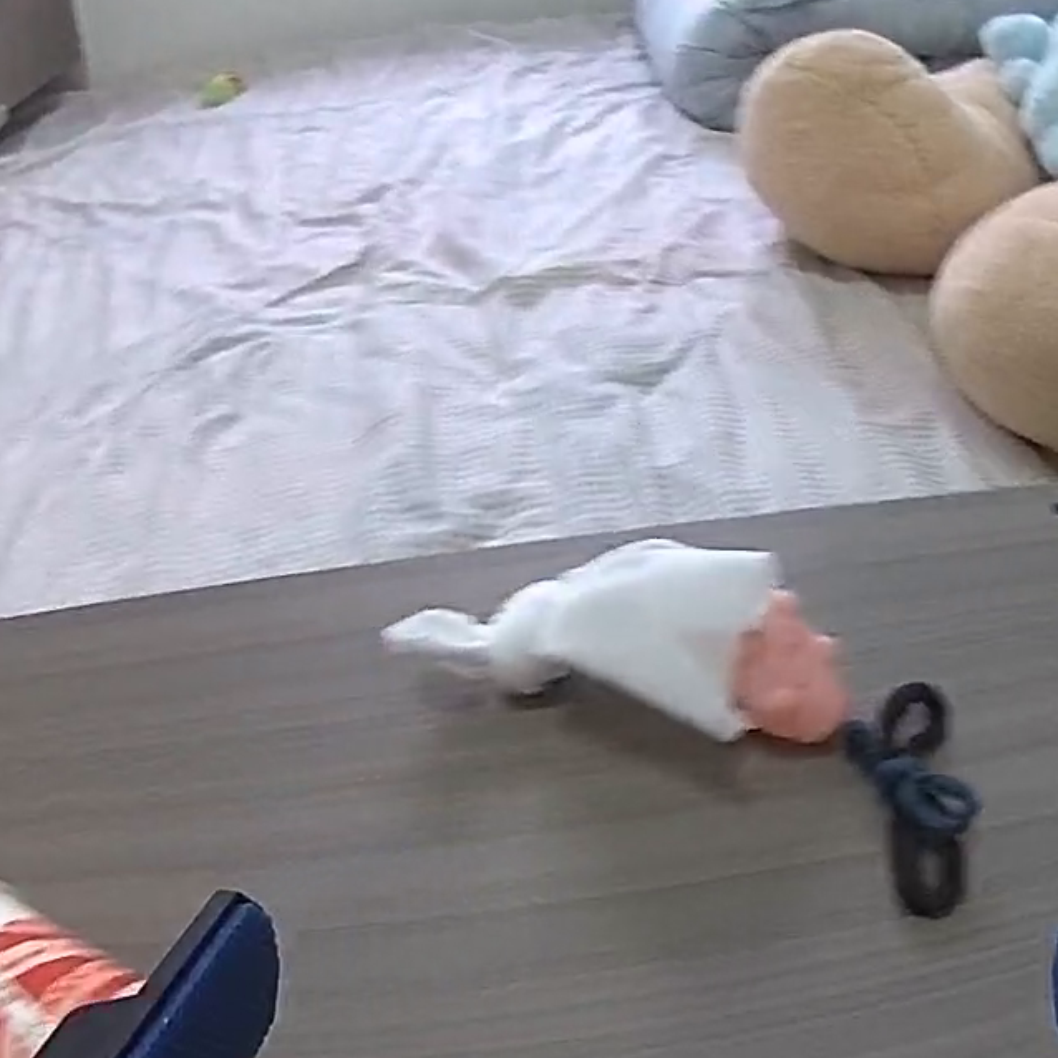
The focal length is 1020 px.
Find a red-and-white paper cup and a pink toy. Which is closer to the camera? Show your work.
Red-and-white paper cup: pixel (5, 1009), depth ≈ 17.4 cm
Pink toy: pixel (793, 685), depth ≈ 29.0 cm
Compare the depths: 17.4 < 29.0
Closer: red-and-white paper cup
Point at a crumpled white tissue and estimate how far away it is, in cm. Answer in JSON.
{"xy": [652, 627], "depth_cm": 27.7}
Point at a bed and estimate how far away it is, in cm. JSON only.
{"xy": [271, 345], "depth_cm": 68.1}
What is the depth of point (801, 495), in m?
0.553
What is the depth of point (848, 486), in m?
0.559
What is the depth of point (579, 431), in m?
0.596
